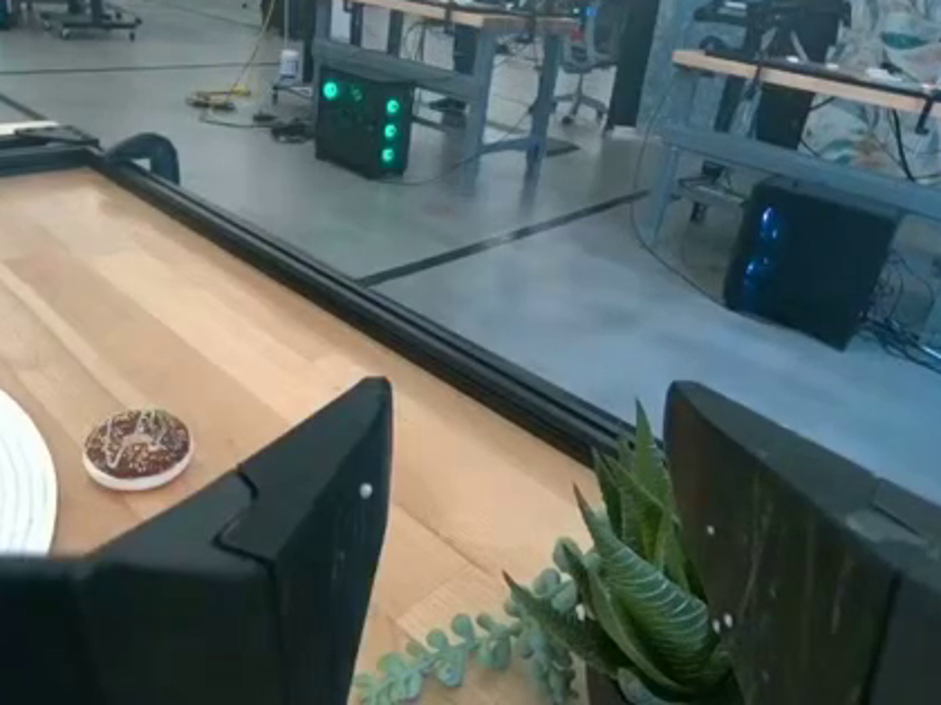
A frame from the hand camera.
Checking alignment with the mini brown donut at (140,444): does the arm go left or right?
left

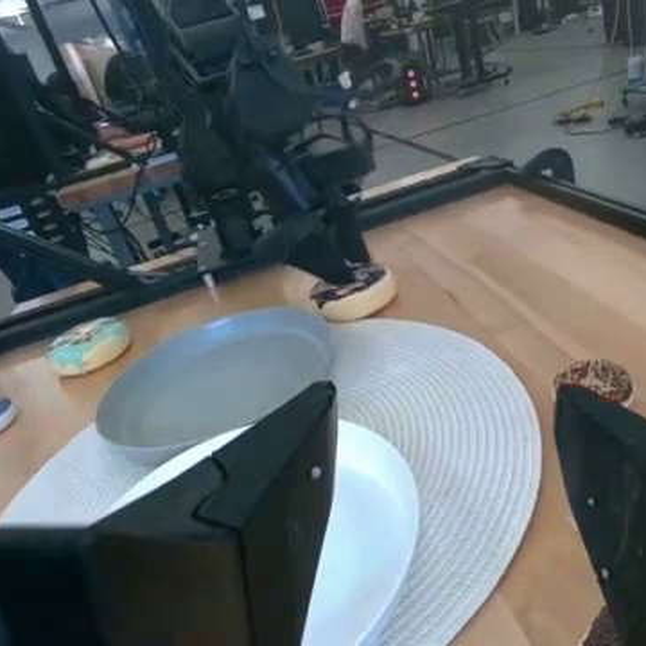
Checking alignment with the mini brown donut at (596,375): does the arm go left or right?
right

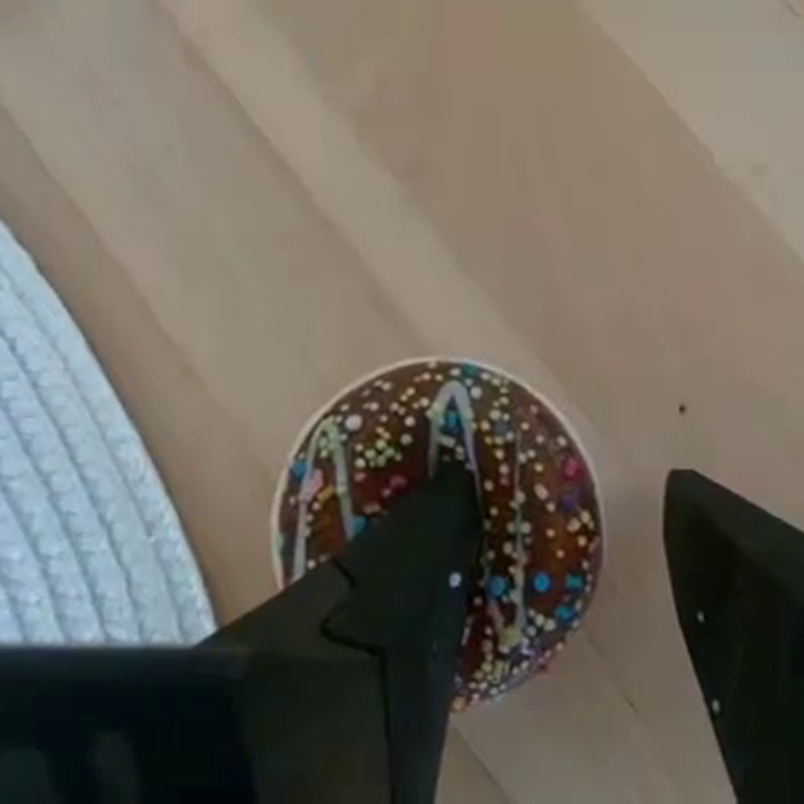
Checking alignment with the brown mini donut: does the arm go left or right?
left

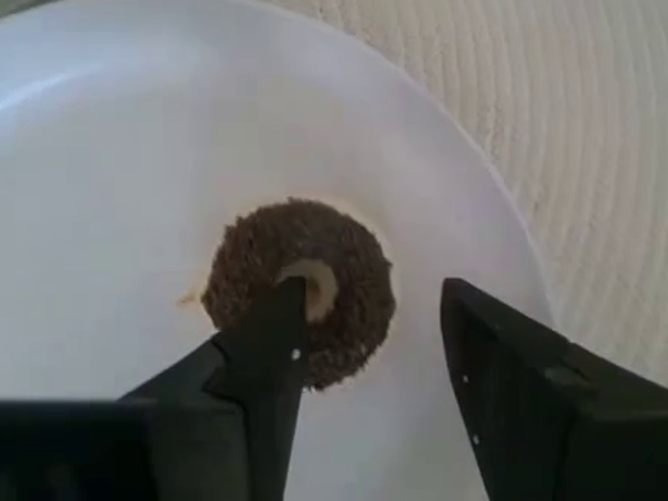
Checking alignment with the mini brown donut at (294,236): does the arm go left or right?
left

